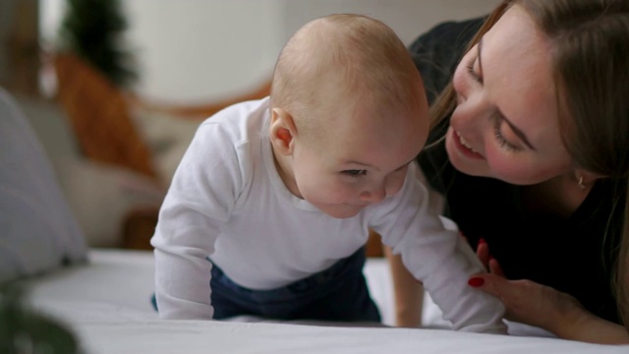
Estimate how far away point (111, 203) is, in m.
2.28
